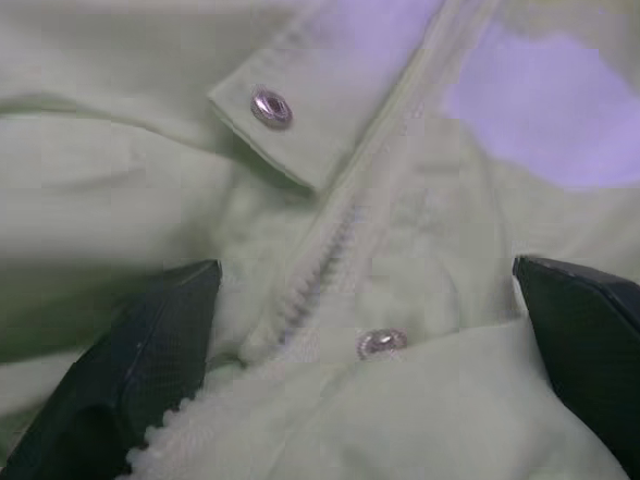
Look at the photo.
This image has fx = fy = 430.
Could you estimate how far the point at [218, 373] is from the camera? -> approximately 91 mm
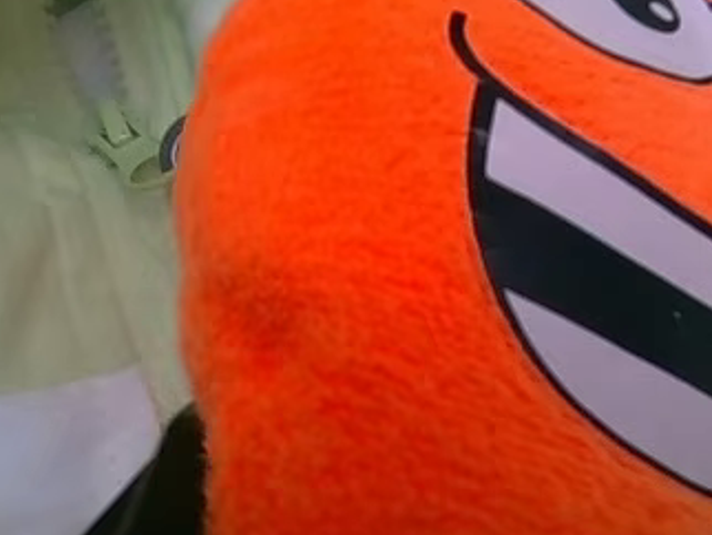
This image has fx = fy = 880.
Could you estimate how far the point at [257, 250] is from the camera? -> approximately 65 mm
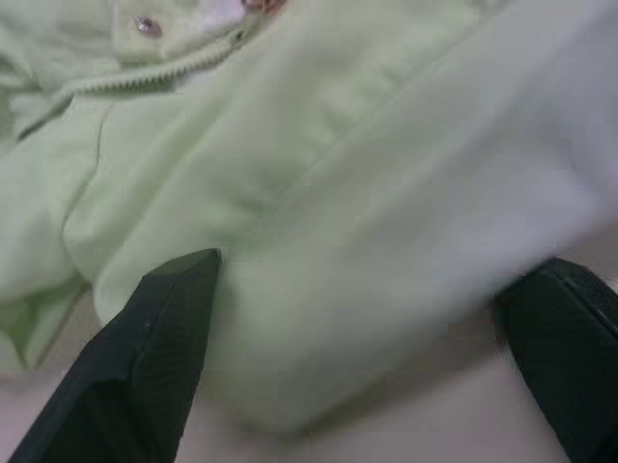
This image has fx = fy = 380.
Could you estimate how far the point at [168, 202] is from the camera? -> approximately 103 mm
